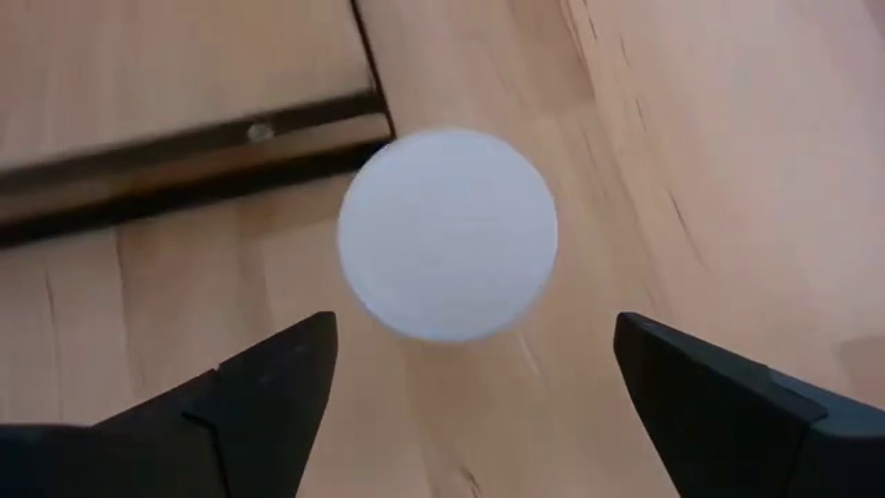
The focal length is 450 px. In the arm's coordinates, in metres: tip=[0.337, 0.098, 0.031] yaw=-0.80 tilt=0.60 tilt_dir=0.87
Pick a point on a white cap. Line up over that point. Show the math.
White cap: at (447, 222)
Spot straight below the gripper: (483, 328)
Error right in the image ≈ -0.007 m
Error up in the image ≈ 0.018 m
Image right, in the arm's axes = (cos(yaw), sin(yaw)) = (cos(-0.80), sin(-0.80)) = (0.697, -0.717)
Image up, in the arm's axes = (-sin(yaw), cos(yaw)) = (0.717, 0.697)
Move = error right × image right + error up × image up = -0.007 × (0.697, -0.717) + 0.018 × (0.717, 0.697) = (0.008, 0.018) m
Goal = tip + move = (0.337, 0.098) + (0.008, 0.018) = (0.345, 0.116) m
Distance to move = √(0.008² + 0.018²) = 0.01970 m
Lined up to begin with (within 0.02 m)? 0.01970 < 0.02, so yes
